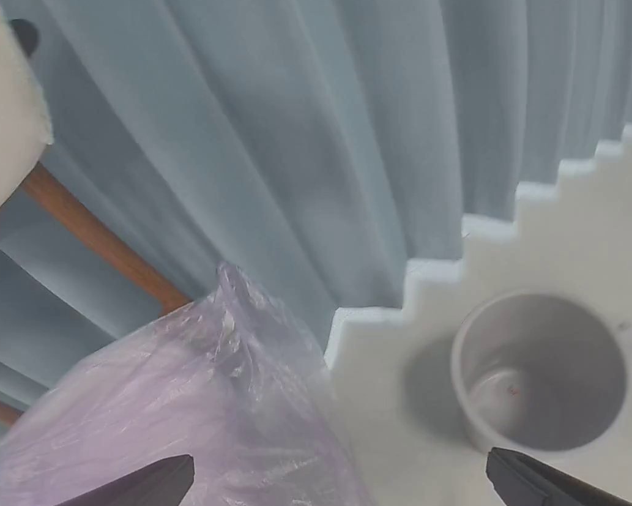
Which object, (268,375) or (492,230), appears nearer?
(268,375)

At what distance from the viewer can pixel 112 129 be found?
0.286 metres

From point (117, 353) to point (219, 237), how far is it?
21.2 centimetres

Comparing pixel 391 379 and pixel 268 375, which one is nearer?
pixel 268 375

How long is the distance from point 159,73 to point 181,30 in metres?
0.060

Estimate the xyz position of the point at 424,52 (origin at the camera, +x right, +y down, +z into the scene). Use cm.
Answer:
(14.0, -27.1, 37.7)

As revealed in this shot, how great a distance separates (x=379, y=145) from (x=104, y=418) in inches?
20.75

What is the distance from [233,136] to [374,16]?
0.240 metres

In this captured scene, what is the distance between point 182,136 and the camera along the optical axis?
0.340 metres

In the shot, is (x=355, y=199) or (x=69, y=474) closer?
(x=69, y=474)

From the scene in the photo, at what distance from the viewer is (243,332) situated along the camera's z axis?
0.202m

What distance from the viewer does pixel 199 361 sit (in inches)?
8.24

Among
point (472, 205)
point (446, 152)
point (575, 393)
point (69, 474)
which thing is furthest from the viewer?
point (472, 205)

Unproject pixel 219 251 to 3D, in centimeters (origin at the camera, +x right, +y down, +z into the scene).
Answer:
(-12.8, -0.4, 41.2)

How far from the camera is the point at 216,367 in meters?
0.203

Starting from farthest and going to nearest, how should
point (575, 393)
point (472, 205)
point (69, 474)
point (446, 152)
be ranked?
point (472, 205)
point (446, 152)
point (575, 393)
point (69, 474)

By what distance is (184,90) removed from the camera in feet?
1.097

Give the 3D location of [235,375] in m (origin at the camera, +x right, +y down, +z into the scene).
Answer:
(-0.054, 0.079, 0.194)

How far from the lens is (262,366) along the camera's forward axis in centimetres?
18.8

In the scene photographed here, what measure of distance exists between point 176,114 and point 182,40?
0.291ft

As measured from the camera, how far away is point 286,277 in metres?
0.547

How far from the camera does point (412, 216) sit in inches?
24.98

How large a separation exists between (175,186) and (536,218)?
82.3 centimetres
